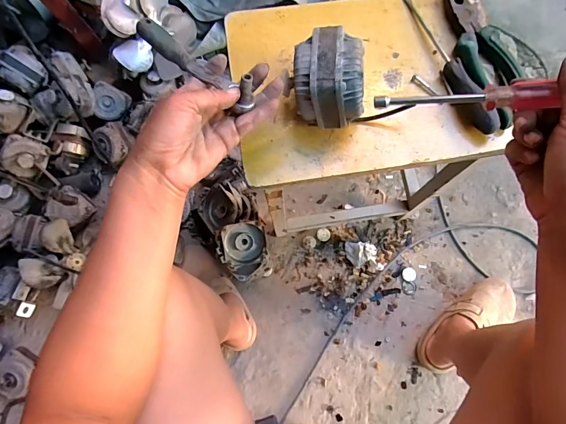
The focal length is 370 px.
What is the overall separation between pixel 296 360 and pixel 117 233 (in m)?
0.573

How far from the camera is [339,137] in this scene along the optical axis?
429mm

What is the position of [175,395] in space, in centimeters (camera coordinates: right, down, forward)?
(-10.0, 17.3, 35.1)

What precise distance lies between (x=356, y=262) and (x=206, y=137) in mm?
541

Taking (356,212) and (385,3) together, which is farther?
(356,212)

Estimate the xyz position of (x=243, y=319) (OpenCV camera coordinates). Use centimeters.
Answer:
(-7.9, 21.7, 74.2)

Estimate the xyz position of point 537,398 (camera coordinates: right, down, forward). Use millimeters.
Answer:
(207, 152, 285)

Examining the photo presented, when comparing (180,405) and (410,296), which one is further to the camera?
(410,296)

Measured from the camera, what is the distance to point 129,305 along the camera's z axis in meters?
0.306

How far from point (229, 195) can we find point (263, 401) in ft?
1.417

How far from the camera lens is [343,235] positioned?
2.716 ft

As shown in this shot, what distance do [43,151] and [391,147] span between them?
30.94 inches

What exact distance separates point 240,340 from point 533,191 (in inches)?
23.31

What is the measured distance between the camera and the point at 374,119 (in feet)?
1.386

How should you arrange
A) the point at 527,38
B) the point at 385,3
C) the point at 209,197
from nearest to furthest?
1. the point at 385,3
2. the point at 209,197
3. the point at 527,38

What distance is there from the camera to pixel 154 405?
0.340 metres

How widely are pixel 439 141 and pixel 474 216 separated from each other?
1.600 ft

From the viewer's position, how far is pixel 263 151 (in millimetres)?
423

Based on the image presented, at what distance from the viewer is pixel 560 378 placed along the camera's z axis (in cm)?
27.2

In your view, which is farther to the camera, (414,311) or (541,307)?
(414,311)

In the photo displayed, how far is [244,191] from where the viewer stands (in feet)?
2.640

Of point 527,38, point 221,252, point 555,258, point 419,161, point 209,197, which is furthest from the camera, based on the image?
point 527,38

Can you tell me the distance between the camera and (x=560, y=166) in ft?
0.881
